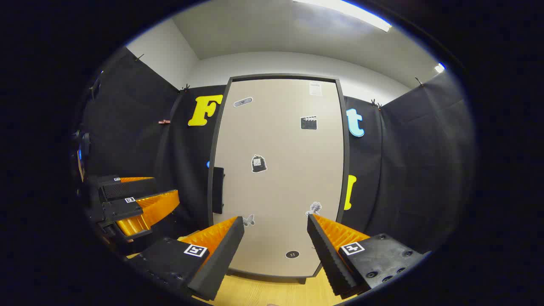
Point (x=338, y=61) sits 1341 millimeters from the camera.
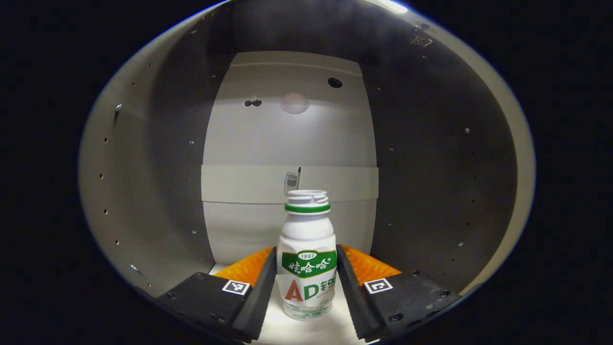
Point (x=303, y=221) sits 113 millimeters from the camera.
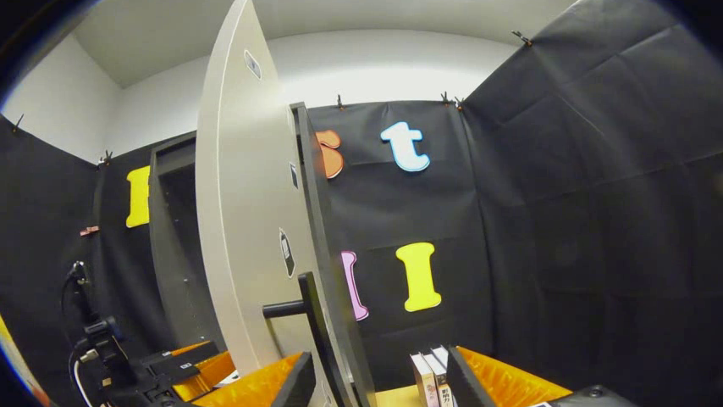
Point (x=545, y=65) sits 696 millimeters from the camera.
